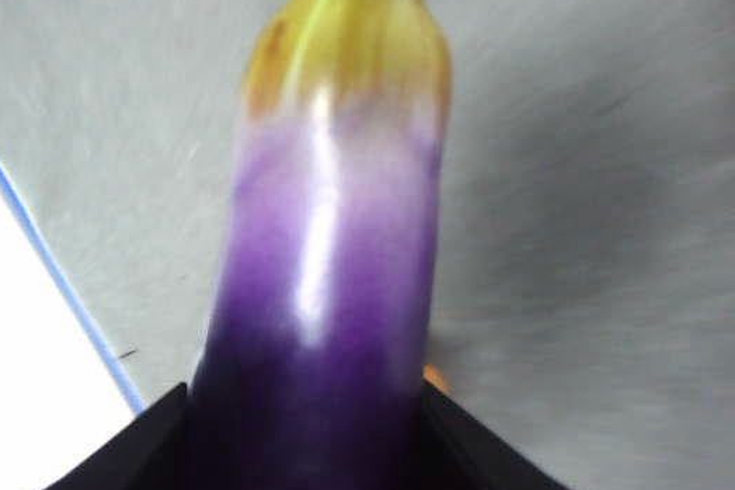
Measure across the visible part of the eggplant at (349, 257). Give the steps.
True size ≈ 3.2 cm
Edge pixels: (229, 242), (432, 268)
Apparent size = √((432 − 229)² + (268 − 242)²) = 205 px
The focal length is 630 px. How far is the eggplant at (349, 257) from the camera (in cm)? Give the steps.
Distance from the camera = focal length × true size ÷ apparent size = 630 × 3.2 ÷ 205 = 9.8 cm
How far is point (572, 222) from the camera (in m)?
0.288
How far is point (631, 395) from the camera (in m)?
0.303
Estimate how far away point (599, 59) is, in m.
0.274
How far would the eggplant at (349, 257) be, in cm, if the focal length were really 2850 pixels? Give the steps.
Distance from the camera = focal length × true size ÷ apparent size = 2850 × 3.2 ÷ 205 = 44.5 cm
